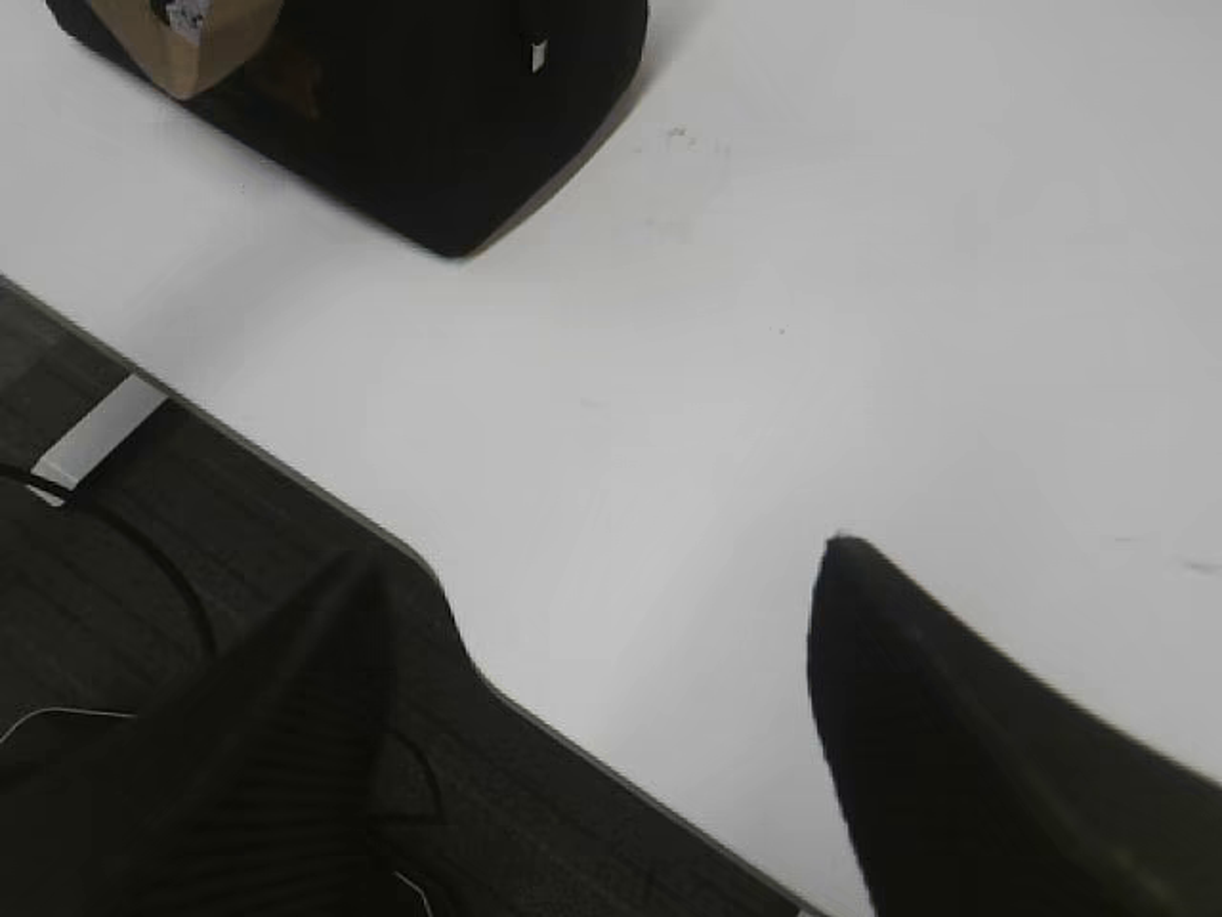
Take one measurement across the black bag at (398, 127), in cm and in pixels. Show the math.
Physical size ≈ 16.4 cm
Edge pixels: (218, 127), (596, 127)
Apparent size = 596 − 218 = 378 px
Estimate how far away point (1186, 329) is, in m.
0.387
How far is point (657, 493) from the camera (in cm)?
35.1
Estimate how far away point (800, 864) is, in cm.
29.1
